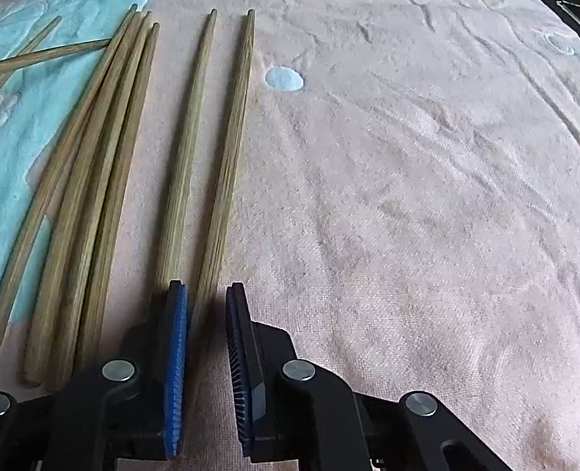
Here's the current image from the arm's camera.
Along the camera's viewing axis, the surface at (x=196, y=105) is 18 centimetres out.
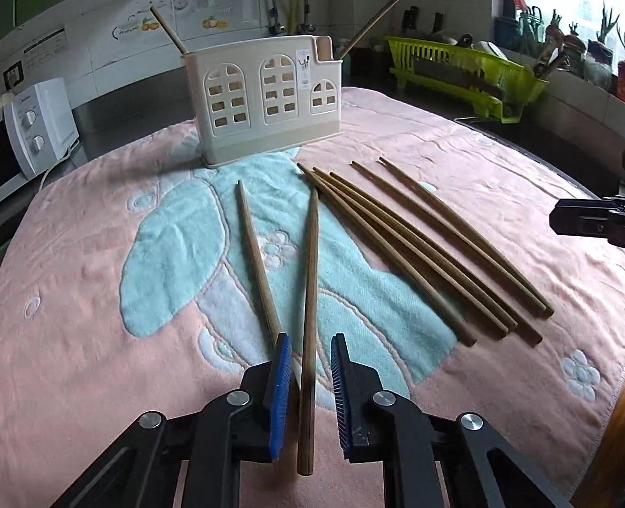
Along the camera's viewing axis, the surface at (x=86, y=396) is 12 centimetres out.
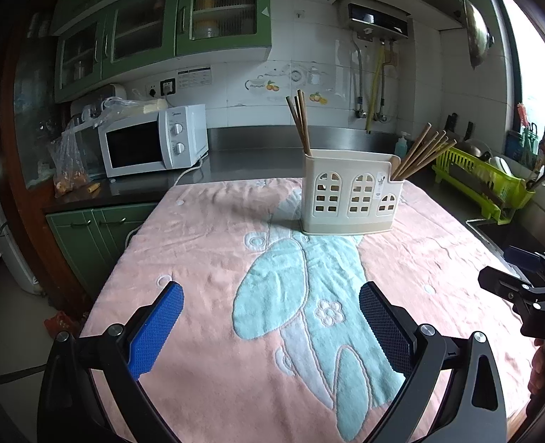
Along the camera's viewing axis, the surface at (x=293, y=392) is 17 centimetres out.
